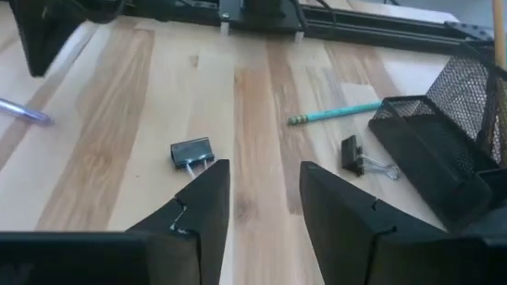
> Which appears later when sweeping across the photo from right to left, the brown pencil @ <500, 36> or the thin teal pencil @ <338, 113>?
the thin teal pencil
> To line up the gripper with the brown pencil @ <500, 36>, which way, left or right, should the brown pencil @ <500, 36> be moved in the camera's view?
left
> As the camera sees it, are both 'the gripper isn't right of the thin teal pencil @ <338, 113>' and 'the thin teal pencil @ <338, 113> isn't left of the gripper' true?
yes
